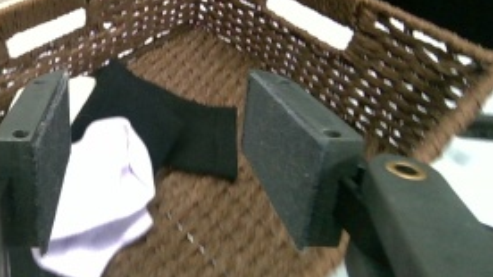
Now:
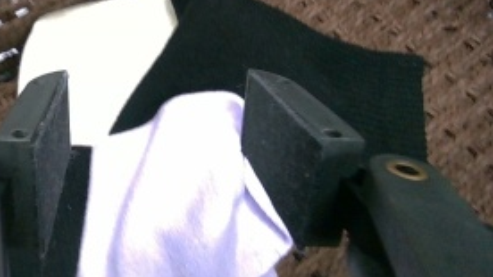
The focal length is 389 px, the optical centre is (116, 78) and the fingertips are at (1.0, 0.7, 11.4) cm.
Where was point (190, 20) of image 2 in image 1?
[100, 83]
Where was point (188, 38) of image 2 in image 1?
[100, 91]
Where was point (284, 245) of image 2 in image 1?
[149, 198]
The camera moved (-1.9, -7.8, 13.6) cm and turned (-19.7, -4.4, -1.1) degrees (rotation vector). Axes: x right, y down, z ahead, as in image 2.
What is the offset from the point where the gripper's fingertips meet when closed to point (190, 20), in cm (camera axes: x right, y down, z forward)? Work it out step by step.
Match in image 1: (100, 83)
Lens distortion: small
Corrected for the turn = (100, 83) rotated by (19.7, 4.4, 1.1) degrees = (131, -56)
Shift in y = -56 − 20 = -76 px
Pixels from centre = -56 − 78 = -134 px
Depth = (focal length × move down − pixels from centre × move ahead) ÷ shift = (389 × (-7.8) − (-134) × 13.6) ÷ (-76) = (-3034.2 − (-1822.4)) ÷ (-76) = -1211.8 ÷ (-76) = 15.9 cm
Right of the camera = (x − centre x) × depth ÷ focal length = (190 − 116) × 15.9 ÷ 389 = 3.0 cm
Down from the camera = (y − centre y) × depth ÷ focal length = (20 − 78) × 15.9 ÷ 389 = -2.4 cm
Offset = (right, down, depth) − fingertips = (3.0, -2.4, 15.9) − (1.0, 0.7, 11.4) = (2.0, -3.1, 4.5) cm
Would the fingertips close on that exact spot? no
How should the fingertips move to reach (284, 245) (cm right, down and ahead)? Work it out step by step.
Match in image 1: (149, 198)
Lens distortion: small
Corrected for the turn = (149, 198) rotated by (19.7, 4.4, 1.1) degrees = (177, 62)
Shift in y = 62 − 245 = -183 px
Pixels from centre = 62 − 78 = -16 px
Depth = (focal length × move down − pixels from centre × move ahead) ÷ shift = (389 × (-7.8) − (-16) × 13.6) ÷ (-183) = (-3034.2 − (-217.6)) ÷ (-183) = -2816.6 ÷ (-183) = 15.4 cm
Right of the camera = (x − centre x) × depth ÷ focal length = (284 − 116) × 15.4 ÷ 389 = 6.7 cm
Down from the camera = (y − centre y) × depth ÷ focal length = (245 − 78) × 15.4 ÷ 389 = 6.6 cm
Offset = (right, down, depth) − fingertips = (6.7, 6.6, 15.4) − (1.0, 0.7, 11.4) = (5.7, 5.9, 4.0) cm
Would the fingertips close on that exact spot? no
